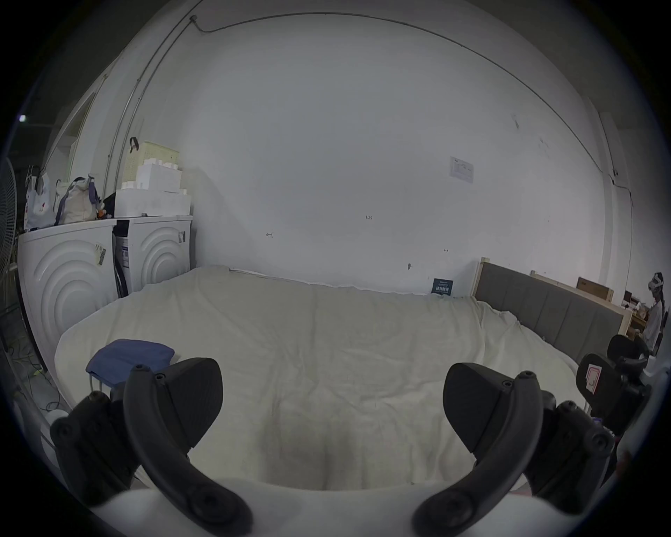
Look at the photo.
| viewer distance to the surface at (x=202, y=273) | 98.6 centimeters. |
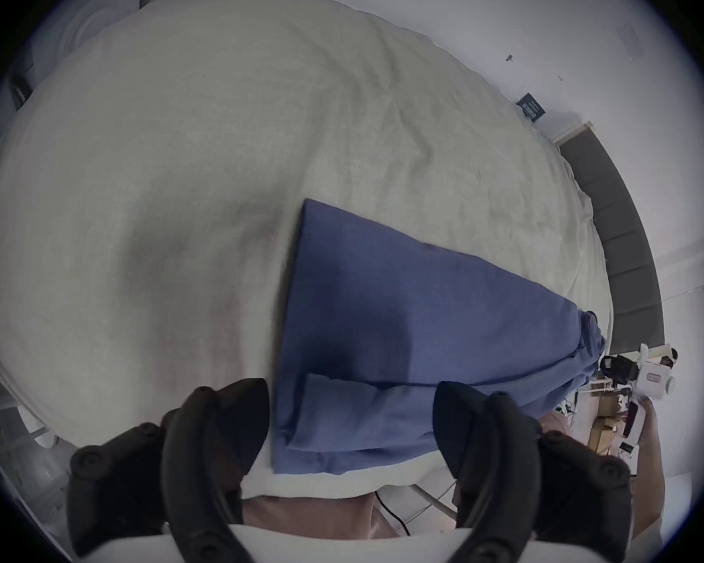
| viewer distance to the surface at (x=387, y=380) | 13.4 centimeters. |
